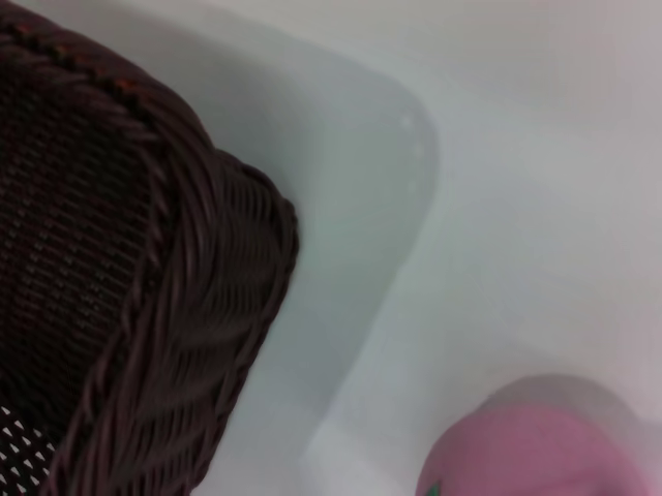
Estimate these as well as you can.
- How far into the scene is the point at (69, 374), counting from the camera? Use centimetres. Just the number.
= 28.6
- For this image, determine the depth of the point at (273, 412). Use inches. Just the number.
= 10.1
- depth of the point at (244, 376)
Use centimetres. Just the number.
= 24.9
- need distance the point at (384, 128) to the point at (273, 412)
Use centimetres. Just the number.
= 12.3
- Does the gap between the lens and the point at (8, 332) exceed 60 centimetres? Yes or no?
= No.
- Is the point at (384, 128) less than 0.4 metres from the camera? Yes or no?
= Yes.
